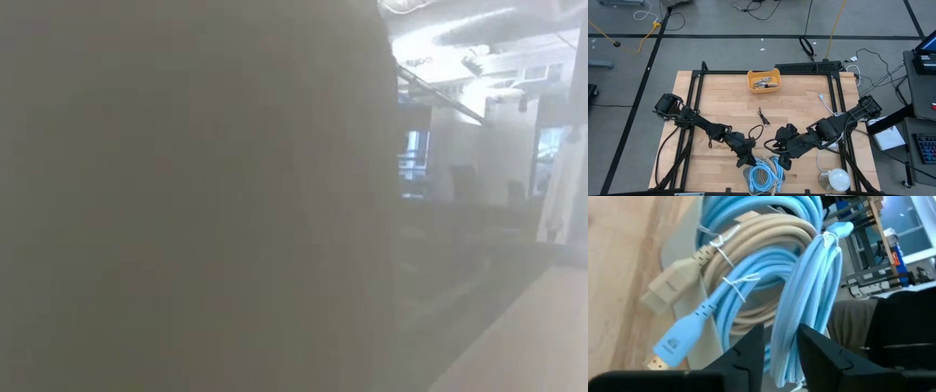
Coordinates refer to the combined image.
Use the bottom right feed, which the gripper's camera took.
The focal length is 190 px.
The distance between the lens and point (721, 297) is 5.1 inches.
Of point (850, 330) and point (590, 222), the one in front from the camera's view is point (590, 222).
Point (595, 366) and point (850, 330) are 29.3 inches apart.
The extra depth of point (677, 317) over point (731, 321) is 1.1 inches.
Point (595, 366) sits 4.6 inches from the camera.
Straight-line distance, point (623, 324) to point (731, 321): 3.1 inches.
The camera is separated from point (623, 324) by 5.3 inches.
